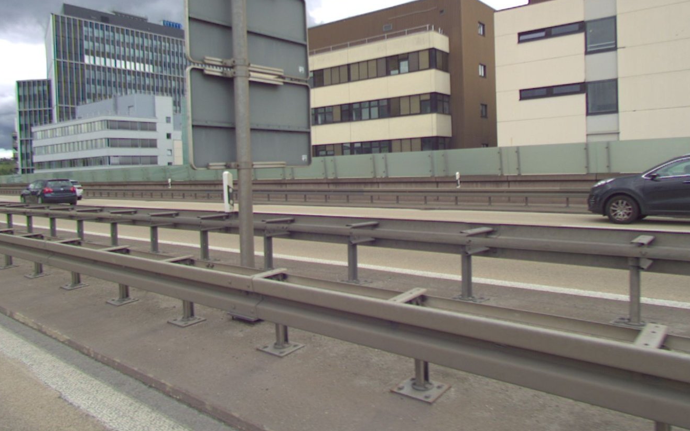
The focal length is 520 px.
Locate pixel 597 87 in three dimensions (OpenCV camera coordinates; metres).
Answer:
(18.53, -9.13, 37.96)

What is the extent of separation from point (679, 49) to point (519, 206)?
21.7 m

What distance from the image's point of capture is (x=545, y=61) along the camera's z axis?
36.4 metres

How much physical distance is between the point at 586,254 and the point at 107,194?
39.0m

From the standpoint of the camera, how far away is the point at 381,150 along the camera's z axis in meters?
54.9

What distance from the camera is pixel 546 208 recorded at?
57.2 feet

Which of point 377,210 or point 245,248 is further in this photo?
point 377,210

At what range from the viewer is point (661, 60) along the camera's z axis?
32.4 m

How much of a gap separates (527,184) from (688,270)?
1539 centimetres

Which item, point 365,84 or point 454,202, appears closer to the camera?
point 454,202

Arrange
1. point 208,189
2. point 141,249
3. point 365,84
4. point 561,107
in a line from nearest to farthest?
point 141,249 < point 208,189 < point 561,107 < point 365,84

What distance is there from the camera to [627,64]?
33.5 metres

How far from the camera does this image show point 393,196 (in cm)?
2086

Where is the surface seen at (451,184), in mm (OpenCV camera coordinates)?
(4194, -1197, 20603)

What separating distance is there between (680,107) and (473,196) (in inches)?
855

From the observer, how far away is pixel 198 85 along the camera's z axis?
14.9ft

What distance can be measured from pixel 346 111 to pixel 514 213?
41970 millimetres

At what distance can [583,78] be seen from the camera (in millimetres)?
35174

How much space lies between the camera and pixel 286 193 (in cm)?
2495

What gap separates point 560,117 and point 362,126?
77.5ft

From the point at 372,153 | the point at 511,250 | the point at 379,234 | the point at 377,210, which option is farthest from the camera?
the point at 372,153

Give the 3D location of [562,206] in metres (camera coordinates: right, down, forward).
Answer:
(7.27, -0.28, 17.63)

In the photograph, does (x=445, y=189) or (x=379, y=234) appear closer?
(x=379, y=234)
